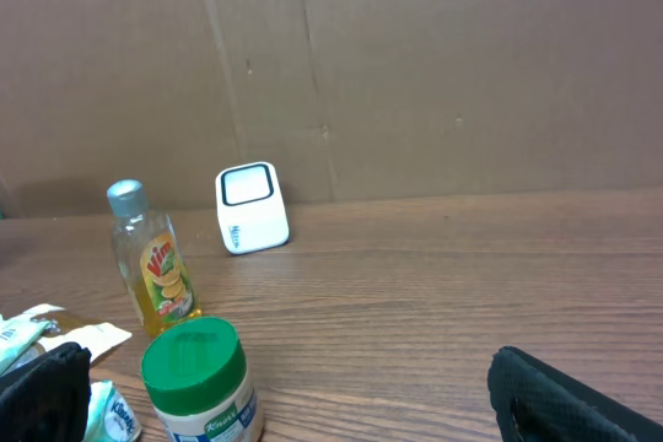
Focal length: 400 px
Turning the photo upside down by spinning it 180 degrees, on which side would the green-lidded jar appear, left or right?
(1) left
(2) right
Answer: 2
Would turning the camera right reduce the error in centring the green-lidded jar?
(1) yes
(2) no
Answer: 2
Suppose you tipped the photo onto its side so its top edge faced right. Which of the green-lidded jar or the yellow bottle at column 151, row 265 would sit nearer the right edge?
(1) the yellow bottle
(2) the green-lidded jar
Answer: 1
